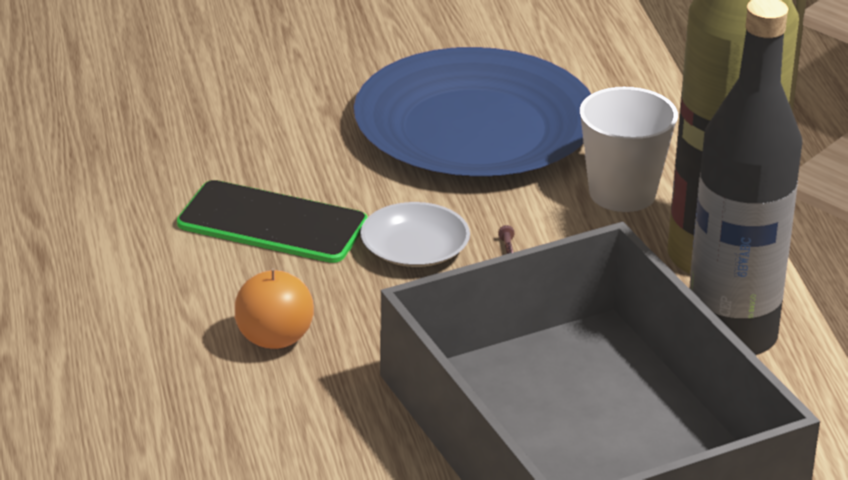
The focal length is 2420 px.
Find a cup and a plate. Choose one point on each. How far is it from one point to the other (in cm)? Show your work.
Cup: pixel (626, 145), depth ≈ 206.5 cm
Plate: pixel (473, 111), depth ≈ 224.3 cm
Offset across the image ≈ 13.3 cm
Depth offset = 224.3 − 206.5 = 17.8 cm
Straight-line distance = √(offset across the image² + depth offset²) = √(13.3² + 17.8²) = 22.2 cm
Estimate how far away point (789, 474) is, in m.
1.767
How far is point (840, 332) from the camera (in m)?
3.079
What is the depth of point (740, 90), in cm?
183.9
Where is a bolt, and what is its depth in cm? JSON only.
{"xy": [506, 237], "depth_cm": 206.6}
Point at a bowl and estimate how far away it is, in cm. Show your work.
Position in the image: (415, 234)
Opposite edges: (361, 234), (469, 234)
Size in the image = 469 − 361 = 108 px
Physical size ≈ 9.2 cm
Distance = focal length × physical size ÷ size in the image = 2420 × 9.2 ÷ 108 = 206.1 cm
